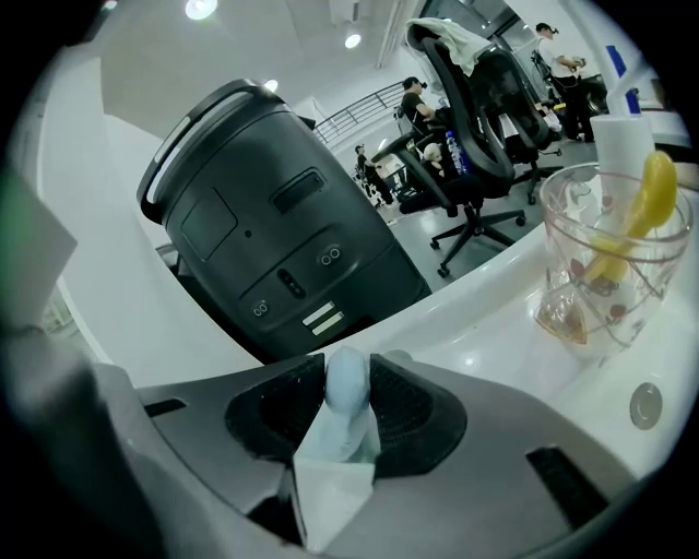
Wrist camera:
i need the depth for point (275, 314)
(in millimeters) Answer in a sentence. The distance from the camera to point (275, 314) is 404 mm.
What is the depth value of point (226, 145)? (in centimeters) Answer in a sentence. Point (226, 145) sits 26.8 cm from the camera.
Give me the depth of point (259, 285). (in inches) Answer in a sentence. Point (259, 285) is at a depth of 14.8 in.
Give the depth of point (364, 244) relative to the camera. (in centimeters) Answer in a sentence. Point (364, 244) lies at roughly 38.8 cm from the camera.
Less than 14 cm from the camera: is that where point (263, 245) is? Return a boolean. False
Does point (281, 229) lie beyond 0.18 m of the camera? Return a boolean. True
